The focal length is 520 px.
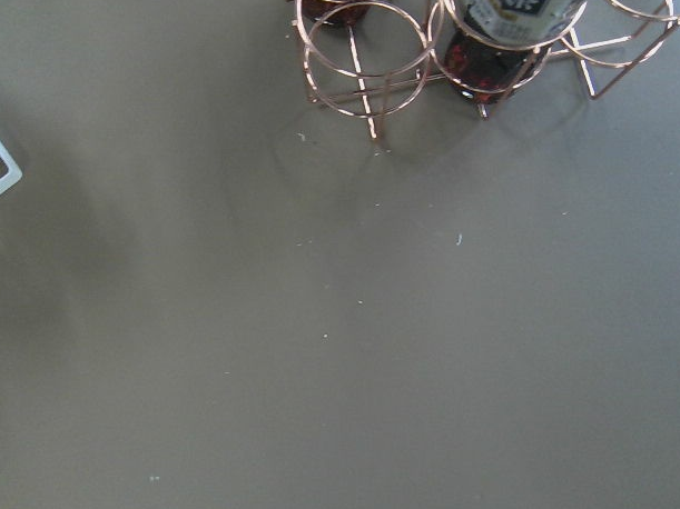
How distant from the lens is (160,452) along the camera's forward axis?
1.251ft

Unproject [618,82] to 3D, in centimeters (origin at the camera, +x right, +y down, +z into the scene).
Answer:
(22.5, -13.9, 41.8)

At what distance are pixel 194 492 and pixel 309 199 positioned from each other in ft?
0.771

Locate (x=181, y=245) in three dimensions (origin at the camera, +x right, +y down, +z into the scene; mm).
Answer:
(-122, -7, 401)

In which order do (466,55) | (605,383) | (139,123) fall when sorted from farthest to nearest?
(139,123) → (605,383) → (466,55)

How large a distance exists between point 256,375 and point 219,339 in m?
0.039

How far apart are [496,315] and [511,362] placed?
3.7cm

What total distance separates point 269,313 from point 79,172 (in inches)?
7.43

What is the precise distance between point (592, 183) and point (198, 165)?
0.310 m

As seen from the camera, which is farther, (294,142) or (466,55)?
(294,142)

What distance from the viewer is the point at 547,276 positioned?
15.64 inches

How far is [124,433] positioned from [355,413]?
0.173 metres

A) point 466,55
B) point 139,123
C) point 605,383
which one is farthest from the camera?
point 139,123

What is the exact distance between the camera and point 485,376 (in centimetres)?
38.6

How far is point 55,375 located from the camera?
0.389 m

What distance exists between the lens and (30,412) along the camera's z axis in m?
0.385

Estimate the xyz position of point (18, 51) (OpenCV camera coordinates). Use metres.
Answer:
(-0.263, -0.166, 0.422)

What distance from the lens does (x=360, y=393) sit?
385mm

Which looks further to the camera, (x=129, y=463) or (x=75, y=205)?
(x=75, y=205)

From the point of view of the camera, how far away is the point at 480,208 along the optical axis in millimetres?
405

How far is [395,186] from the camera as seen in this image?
1.336ft

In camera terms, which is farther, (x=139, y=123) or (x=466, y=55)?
(x=139, y=123)

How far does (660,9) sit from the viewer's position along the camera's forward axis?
418 millimetres
